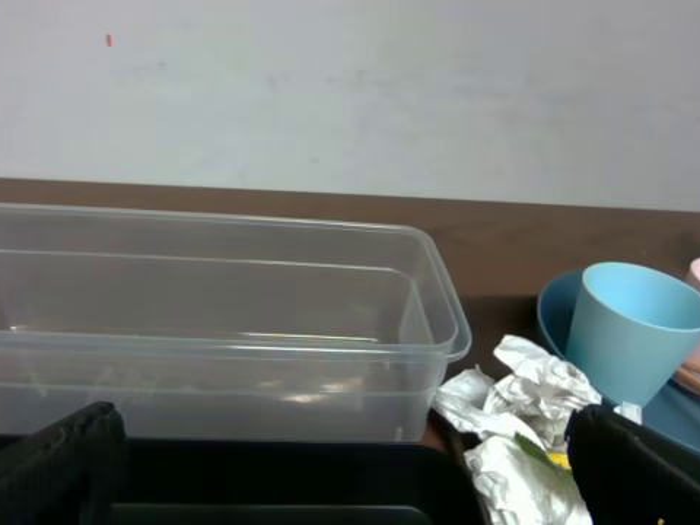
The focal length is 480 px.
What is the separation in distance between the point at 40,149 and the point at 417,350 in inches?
21.66

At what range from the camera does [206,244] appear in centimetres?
32.2

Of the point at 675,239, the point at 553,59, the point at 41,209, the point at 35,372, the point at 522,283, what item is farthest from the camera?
the point at 675,239

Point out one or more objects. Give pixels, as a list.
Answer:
- clear tub (169, 321)

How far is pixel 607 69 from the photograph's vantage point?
1.841 ft

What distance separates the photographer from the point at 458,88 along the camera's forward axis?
21.93 inches

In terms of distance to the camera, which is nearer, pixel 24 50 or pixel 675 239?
pixel 24 50

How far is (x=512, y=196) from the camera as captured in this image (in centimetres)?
63.7

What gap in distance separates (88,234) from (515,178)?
1.669ft

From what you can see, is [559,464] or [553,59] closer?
[559,464]

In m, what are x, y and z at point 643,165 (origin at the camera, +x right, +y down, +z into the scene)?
(0.391, -0.129, 0.629)

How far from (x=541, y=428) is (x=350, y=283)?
0.157 m

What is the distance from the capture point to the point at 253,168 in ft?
1.923

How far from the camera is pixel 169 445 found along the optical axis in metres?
0.231

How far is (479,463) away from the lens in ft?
0.824

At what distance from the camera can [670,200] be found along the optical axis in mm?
661

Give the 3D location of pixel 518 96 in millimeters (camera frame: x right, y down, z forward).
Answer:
(202, -199, 569)

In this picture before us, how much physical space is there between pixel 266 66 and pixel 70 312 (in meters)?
0.334
